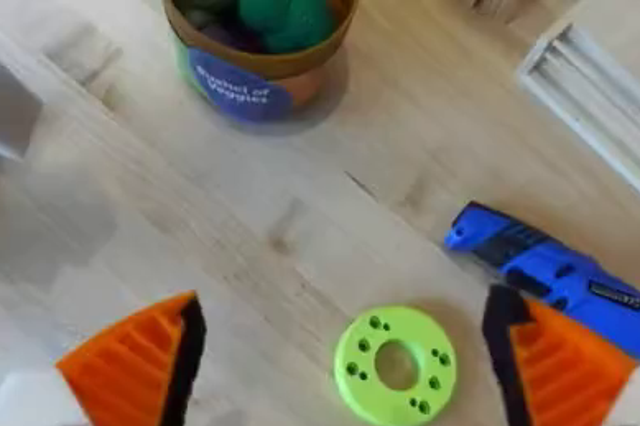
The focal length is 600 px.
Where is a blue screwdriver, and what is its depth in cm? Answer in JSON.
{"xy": [571, 285], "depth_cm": 45.1}
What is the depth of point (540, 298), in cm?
46.6
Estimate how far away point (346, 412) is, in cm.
43.0
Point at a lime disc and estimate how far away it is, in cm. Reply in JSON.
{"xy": [395, 365], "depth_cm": 44.0}
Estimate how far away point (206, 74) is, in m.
0.424
